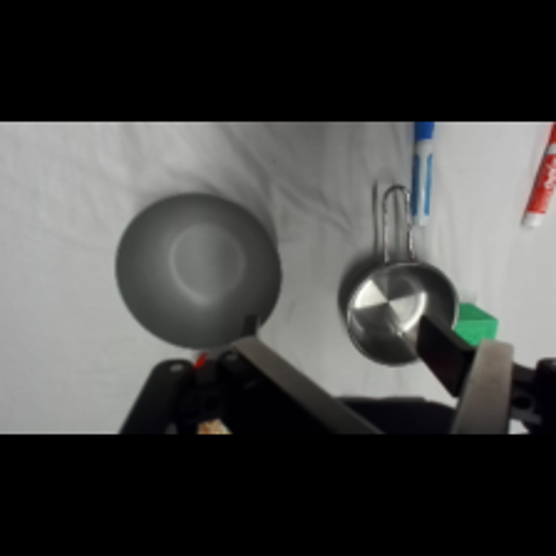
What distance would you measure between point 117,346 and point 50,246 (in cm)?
14.7

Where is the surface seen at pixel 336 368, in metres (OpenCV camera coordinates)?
(0.081, 0.124, 0.427)

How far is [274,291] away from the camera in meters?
0.361

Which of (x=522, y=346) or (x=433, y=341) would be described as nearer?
(x=433, y=341)

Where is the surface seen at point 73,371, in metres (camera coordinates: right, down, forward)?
(-0.281, 0.122, 0.410)

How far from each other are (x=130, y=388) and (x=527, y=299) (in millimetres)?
562

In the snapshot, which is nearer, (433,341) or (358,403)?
(358,403)

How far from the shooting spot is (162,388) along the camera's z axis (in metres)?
0.090

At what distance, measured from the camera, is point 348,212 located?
363 mm

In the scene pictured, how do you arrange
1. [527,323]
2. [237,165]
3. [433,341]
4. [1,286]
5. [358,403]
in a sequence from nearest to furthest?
1. [358,403]
2. [433,341]
3. [237,165]
4. [1,286]
5. [527,323]

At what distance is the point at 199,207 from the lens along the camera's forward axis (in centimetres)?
34.0

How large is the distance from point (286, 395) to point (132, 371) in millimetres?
400

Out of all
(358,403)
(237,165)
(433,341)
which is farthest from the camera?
(237,165)

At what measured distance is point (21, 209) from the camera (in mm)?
346

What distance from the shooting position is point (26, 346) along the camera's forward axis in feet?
1.299

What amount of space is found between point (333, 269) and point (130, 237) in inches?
9.38

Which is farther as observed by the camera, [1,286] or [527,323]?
[527,323]

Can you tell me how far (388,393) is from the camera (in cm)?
44.5

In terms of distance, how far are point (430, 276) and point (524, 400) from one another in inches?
11.40

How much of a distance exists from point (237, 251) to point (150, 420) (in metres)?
0.301

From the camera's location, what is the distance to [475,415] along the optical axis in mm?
73

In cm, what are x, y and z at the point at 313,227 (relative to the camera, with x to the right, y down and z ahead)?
(4.3, -6.7, 36.6)

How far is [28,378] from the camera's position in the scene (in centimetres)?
41.0
